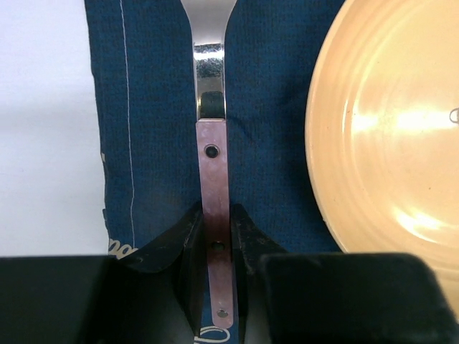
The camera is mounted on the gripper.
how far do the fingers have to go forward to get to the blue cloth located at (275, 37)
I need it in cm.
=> Projected onto the approach axis, the distance from the fingertips to the blue cloth located at (275, 37) comes to 6.6 cm.
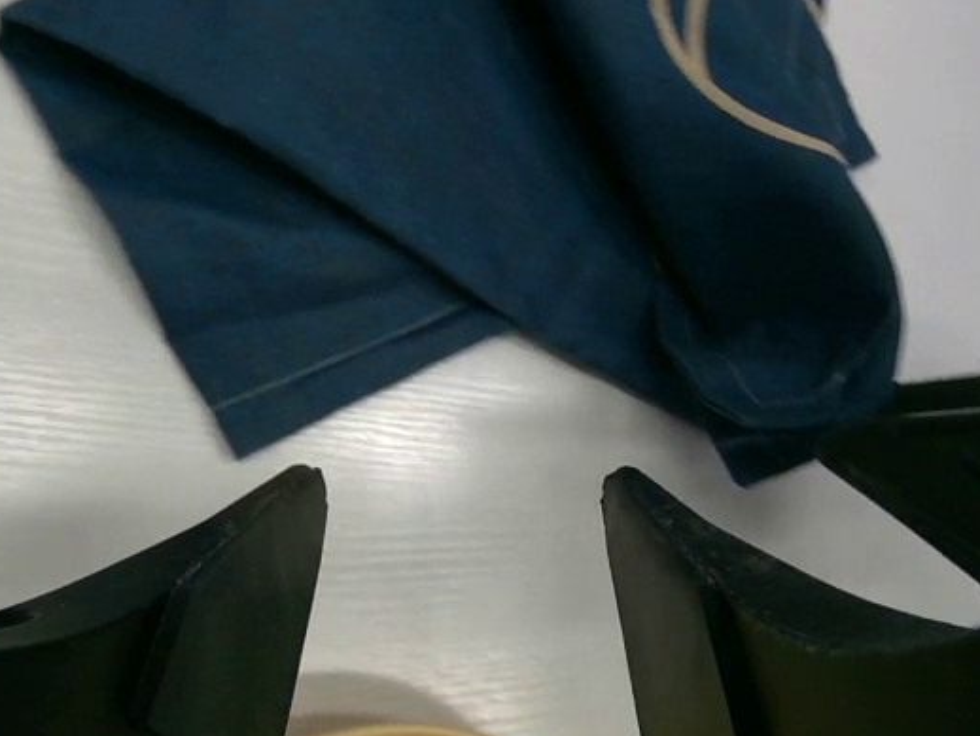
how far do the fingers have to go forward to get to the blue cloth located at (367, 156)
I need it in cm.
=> Projected onto the approach axis, the distance from the fingertips to the blue cloth located at (367, 156) comes to 14.3 cm.
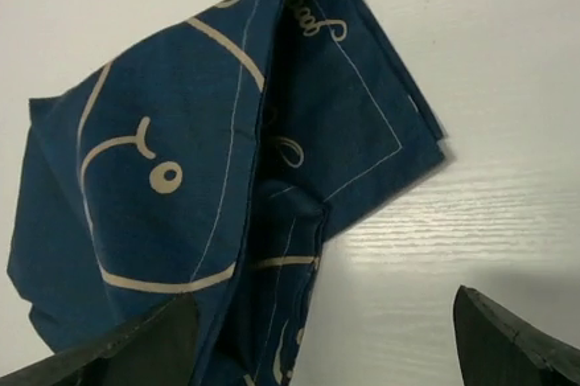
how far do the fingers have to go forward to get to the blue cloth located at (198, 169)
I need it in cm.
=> Projected onto the approach axis, the distance from the fingertips to the blue cloth located at (198, 169) comes to 11.9 cm.
